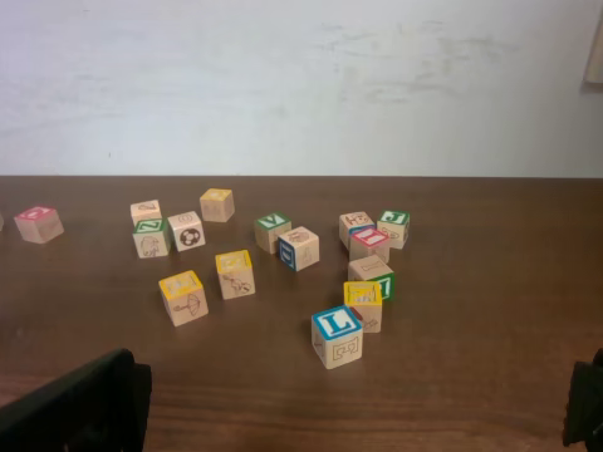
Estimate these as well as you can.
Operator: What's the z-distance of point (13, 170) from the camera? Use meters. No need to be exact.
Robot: The camera is 0.68 meters from point (13, 170).
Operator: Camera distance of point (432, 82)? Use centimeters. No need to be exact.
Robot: Roughly 55 centimeters.
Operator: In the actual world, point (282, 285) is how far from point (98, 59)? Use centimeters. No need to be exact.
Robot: I get 42 centimeters.
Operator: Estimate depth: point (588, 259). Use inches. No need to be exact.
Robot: Roughly 16 inches from the viewpoint.
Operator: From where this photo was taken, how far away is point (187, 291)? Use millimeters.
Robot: 348 millimeters or so.
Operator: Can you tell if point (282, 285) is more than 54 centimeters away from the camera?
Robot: Nope.
